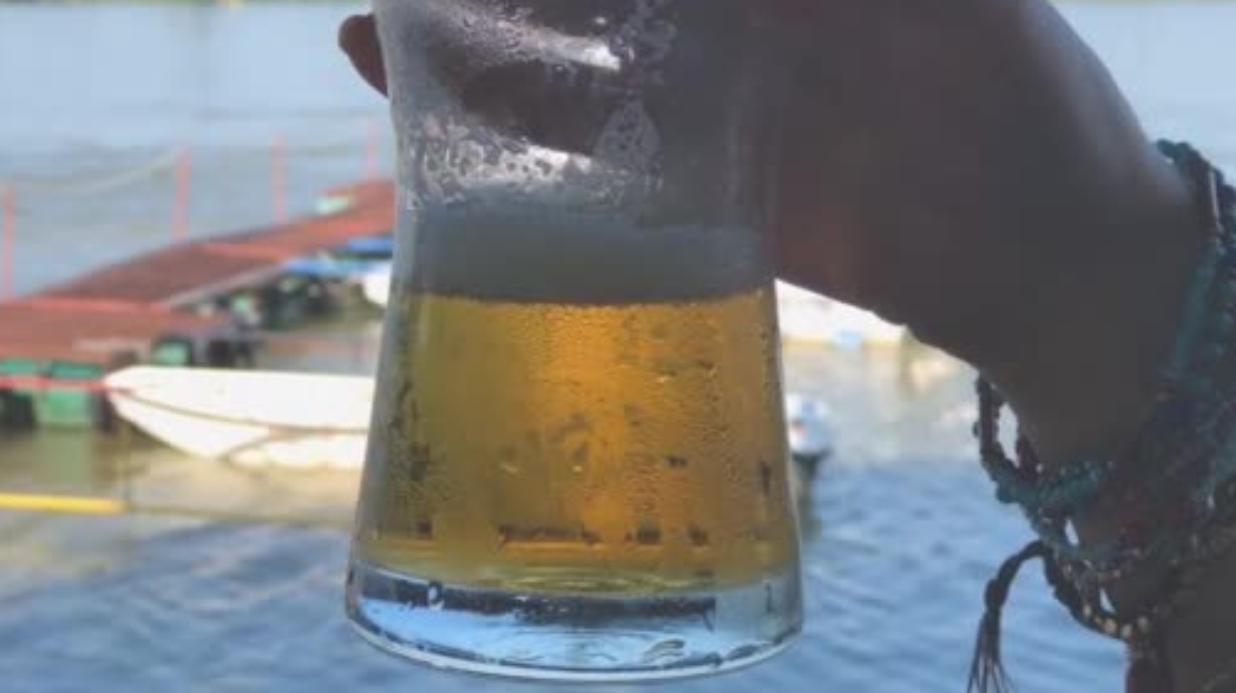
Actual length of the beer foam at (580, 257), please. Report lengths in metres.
approx. 0.058 m
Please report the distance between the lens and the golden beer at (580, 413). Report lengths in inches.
approx. 20.5 in
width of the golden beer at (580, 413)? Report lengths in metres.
approx. 0.065 m
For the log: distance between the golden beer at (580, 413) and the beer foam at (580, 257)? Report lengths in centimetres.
approx. 2.5 cm
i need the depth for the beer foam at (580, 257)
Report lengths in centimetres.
approx. 51.6 cm
